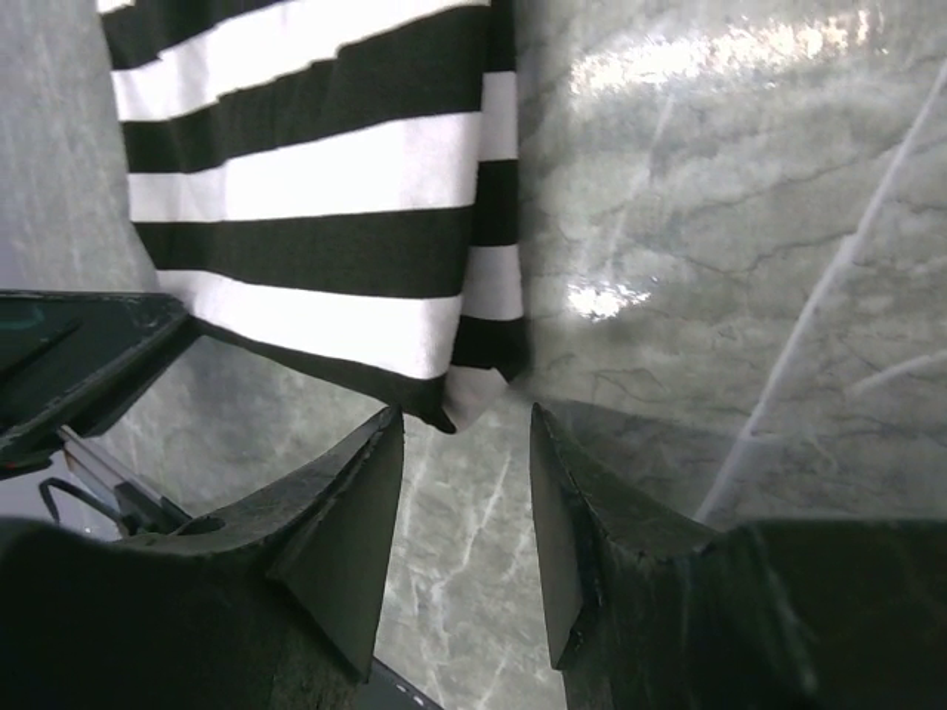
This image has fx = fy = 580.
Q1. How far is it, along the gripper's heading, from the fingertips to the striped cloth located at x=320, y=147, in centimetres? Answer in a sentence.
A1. Along the tool axis, the striped cloth located at x=320, y=147 sits beyond the tool tip by 5.2 cm.

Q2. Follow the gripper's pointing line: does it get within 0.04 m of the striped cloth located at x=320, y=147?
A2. No.

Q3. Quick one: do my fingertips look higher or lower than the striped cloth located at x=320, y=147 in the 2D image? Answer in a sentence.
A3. The fingertips are lower in the 2D image.

